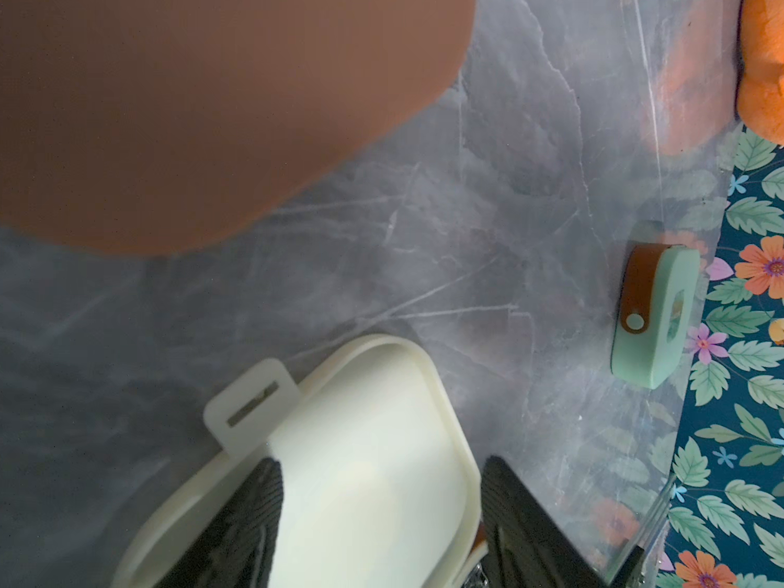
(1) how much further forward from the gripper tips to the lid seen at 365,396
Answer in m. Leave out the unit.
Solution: 0.025
